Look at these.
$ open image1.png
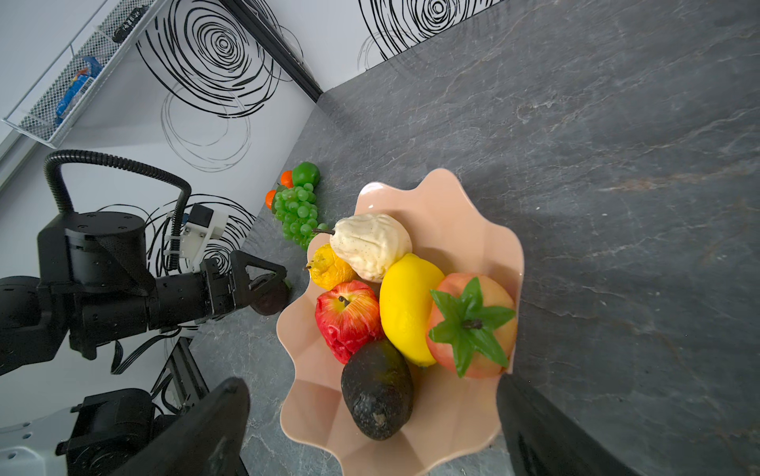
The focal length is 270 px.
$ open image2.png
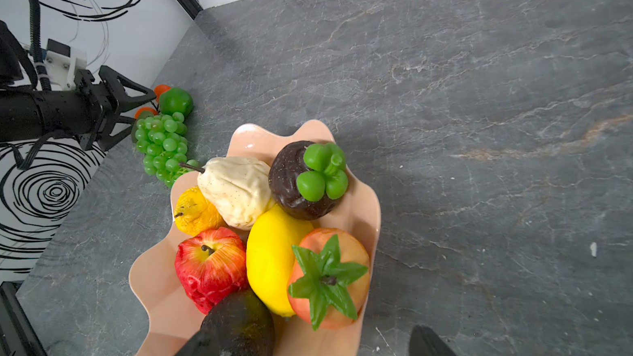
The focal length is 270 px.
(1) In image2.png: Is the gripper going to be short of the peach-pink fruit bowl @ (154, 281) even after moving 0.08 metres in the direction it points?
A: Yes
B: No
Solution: A
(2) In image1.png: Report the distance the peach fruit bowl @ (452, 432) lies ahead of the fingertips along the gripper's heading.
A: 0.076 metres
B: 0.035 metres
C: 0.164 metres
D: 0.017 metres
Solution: B
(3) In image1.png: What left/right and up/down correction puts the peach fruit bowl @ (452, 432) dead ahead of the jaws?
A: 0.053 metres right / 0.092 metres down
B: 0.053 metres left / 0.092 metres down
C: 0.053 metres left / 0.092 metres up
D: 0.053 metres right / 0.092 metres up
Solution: A
